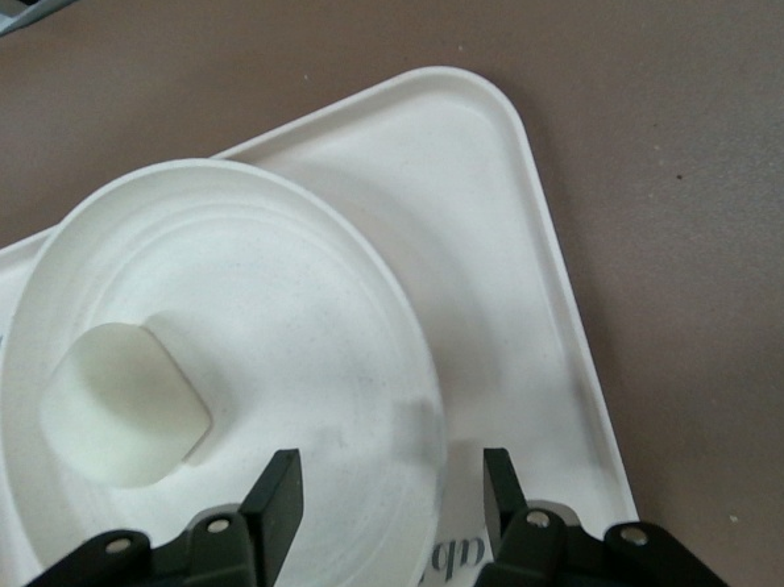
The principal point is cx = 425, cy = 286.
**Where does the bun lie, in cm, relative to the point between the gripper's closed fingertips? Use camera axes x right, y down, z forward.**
(-9.6, -1.8, 1.6)

